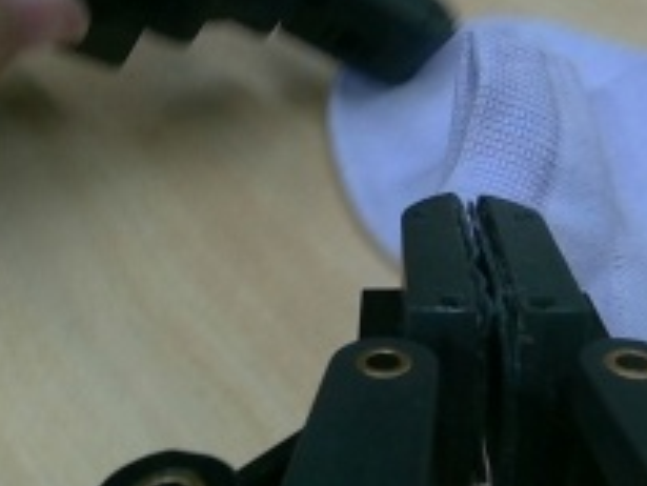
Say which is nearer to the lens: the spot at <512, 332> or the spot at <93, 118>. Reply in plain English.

When the spot at <512, 332> and the spot at <93, 118> are compared by distance to the camera, the closer is the spot at <512, 332>.

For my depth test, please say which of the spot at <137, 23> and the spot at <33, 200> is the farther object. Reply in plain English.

Between the spot at <137, 23> and the spot at <33, 200>, the object deeper in the scene is the spot at <33, 200>.

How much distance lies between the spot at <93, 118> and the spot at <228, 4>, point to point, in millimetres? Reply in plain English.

The Euclidean distance from the spot at <93, 118> to the spot at <228, 4> measures 72 millimetres.

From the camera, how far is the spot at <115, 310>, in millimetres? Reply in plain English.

Along the camera's viewing axis, the spot at <115, 310> is 170 millimetres out.

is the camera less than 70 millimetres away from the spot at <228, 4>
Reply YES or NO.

NO

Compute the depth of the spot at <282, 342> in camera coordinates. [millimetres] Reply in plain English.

Looking through the camera, the spot at <282, 342> is about 156 millimetres away.

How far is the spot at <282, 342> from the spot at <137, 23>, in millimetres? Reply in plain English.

distance from the spot at <282, 342> to the spot at <137, 23> is roughly 75 millimetres

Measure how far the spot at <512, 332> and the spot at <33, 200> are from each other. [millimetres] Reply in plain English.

The real-world distance between the spot at <512, 332> and the spot at <33, 200> is approximately 153 millimetres.

